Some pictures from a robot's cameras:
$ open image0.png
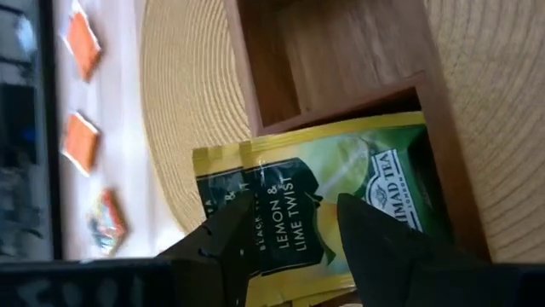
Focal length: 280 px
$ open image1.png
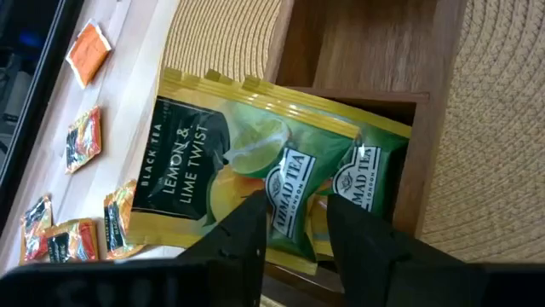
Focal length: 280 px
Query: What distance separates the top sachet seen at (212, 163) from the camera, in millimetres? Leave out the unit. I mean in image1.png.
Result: 113
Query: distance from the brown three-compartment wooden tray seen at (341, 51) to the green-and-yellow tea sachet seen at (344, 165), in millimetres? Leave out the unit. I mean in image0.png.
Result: 77
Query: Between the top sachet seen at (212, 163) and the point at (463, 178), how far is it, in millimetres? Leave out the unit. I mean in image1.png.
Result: 117
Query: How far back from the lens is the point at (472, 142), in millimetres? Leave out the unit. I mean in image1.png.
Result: 131
